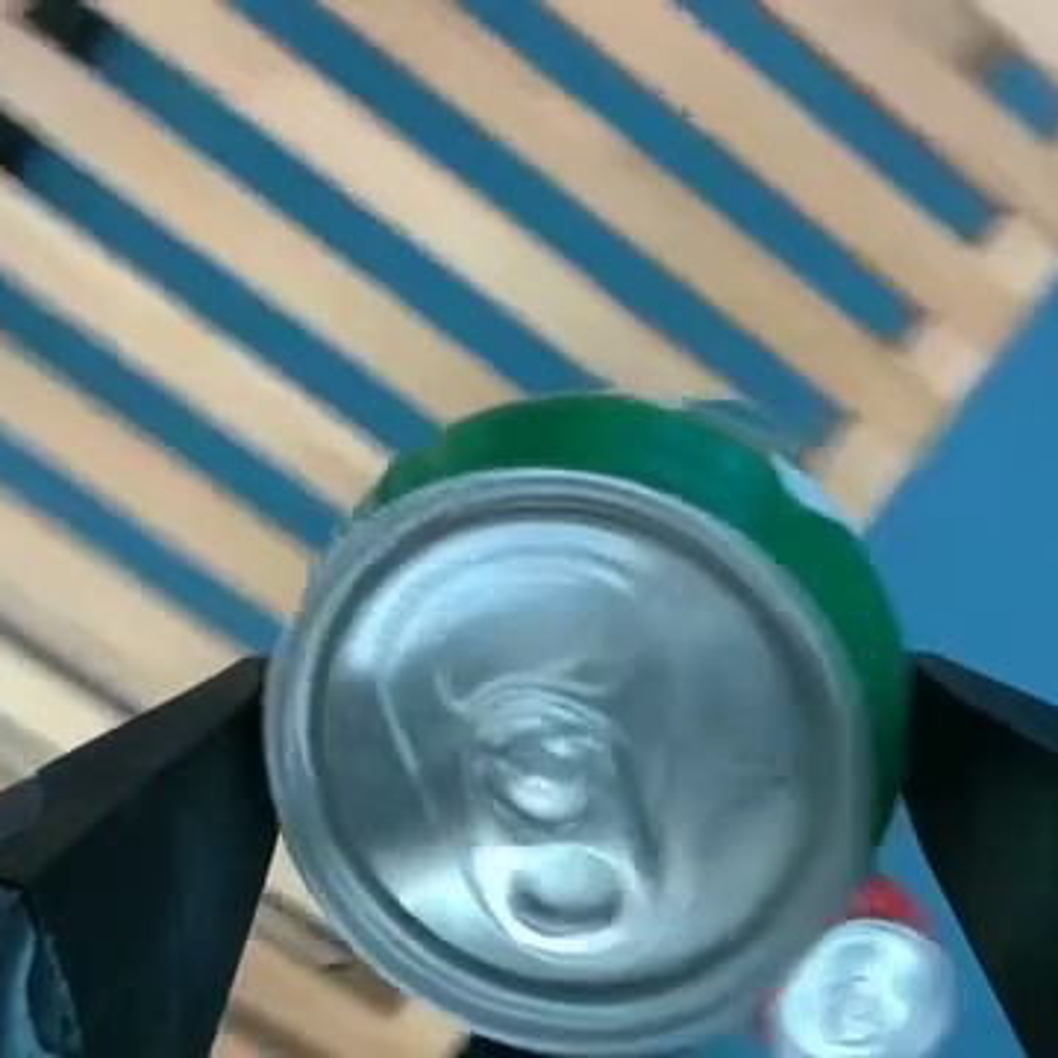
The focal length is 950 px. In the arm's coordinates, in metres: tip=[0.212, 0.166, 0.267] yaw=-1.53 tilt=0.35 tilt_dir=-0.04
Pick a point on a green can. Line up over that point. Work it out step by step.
Green can: pixel (589, 680)
Where the gripper would land: (590, 704)
Offset right in the picture ≈ -0.003 m
Offset up in the picture ≈ 0.006 m
Picture right, in the arm's axes = (cos(yaw), sin(yaw)) = (cos(-1.53), sin(-1.53)) = (0.041, -0.999)
Picture up, in the arm's axes = (-sin(yaw), cos(yaw)) = (0.999, 0.041)
Move = offset right × picture right + offset up × picture up = -0.003 × (0.041, -0.999) + 0.006 × (0.999, 0.041) = (0.006, 0.003) m
Target = tip + move = (0.212, 0.166) + (0.006, 0.003) = (0.218, 0.169) m
Distance to move = √(0.006² + 0.003²) = 0.007 m
Lined up to begin with (within 0.02 m)? 0.007 < 0.02, so yes
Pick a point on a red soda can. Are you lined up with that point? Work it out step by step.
Red soda can: pixel (862, 1003)
Where the gripper would land: (590, 704)
Offset right in the picture ≈ 0.103 m
Offset up in the picture ≈ -0.122 m
Picture right, in the arm's axes = (cos(yaw), sin(yaw)) = (cos(-1.53), sin(-1.53)) = (0.041, -0.999)
Picture up, in the arm's axes = (-sin(yaw), cos(yaw)) = (0.999, 0.041)
Move = offset right × picture right + offset up × picture up = 0.103 × (0.041, -0.999) + (-0.122) × (0.999, 0.041) = (-0.118, -0.108) m
Target = tip + move = (0.212, 0.166) + (-0.118, -0.108) = (0.094, 0.058) m
Distance to move = √((-0.118)² + (-0.108)²) = 0.160 m
Lined up (within 0.02 m)? 0.160 ≥ 0.02, so no
